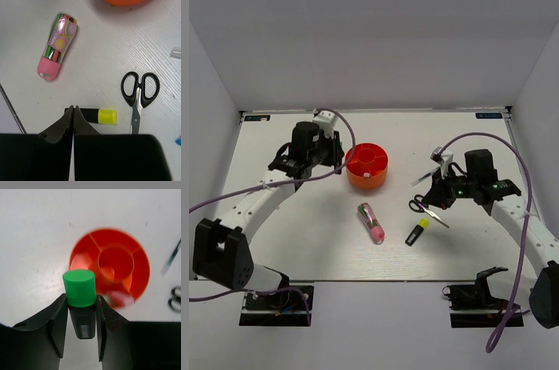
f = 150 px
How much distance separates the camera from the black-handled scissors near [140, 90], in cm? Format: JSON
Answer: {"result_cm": 26.8}
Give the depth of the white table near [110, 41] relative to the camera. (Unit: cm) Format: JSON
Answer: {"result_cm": 29.4}
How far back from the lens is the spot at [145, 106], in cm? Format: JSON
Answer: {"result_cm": 26.3}
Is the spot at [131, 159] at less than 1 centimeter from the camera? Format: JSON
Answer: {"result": false}
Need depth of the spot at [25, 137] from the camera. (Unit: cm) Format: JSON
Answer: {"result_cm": 3.2}
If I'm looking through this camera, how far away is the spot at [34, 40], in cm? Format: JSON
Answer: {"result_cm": 34.9}
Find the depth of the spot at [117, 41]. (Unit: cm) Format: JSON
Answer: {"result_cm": 29.0}
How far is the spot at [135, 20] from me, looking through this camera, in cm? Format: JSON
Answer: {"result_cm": 28.3}
